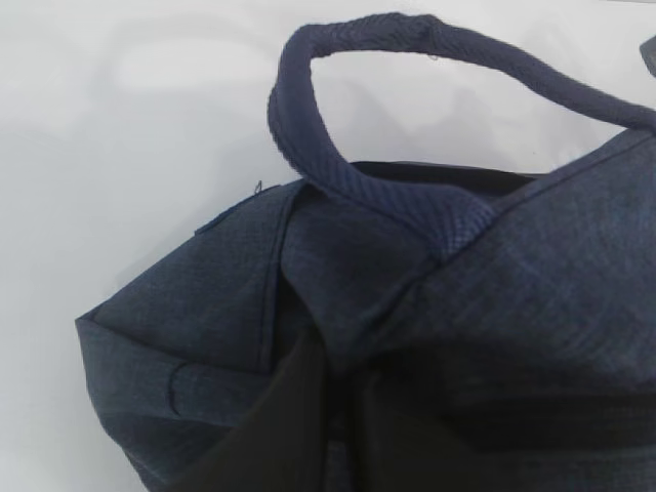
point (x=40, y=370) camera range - 0.23 m
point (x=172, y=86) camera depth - 0.32 m
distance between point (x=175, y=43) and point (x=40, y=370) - 0.21 m
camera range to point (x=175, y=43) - 0.33 m
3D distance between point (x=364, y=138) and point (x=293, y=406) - 0.28 m
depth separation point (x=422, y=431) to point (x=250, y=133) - 0.25 m
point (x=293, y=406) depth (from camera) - 0.08 m
